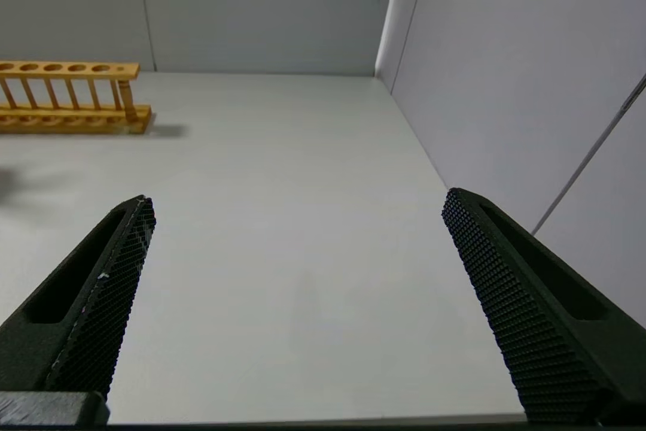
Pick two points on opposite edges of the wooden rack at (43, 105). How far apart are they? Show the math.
Physical span: about 9.3 cm
Endpoints: (43, 132), (45, 61)
Apparent span = sqrt((45 - 43)^2 + (132 - 61)^2) = 71 px
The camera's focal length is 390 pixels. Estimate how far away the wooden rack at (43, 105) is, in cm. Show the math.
Distance = focal length * physical span / apparent span = 390 * 9.3 / 71 = 51.1 cm
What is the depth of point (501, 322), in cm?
9.4
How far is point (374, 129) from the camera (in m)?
0.584
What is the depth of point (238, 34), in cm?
66.4
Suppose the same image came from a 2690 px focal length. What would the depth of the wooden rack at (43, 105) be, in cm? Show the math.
Distance = focal length * physical span / apparent span = 2690 * 9.3 / 71 = 352.4 cm
